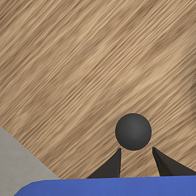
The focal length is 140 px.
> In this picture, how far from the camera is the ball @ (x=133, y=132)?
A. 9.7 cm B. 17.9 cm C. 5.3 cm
B
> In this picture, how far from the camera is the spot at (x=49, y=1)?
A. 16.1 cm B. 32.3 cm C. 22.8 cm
C
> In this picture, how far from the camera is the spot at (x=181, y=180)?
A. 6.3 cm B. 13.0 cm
A
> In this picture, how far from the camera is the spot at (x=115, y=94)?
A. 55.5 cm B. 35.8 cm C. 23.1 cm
C
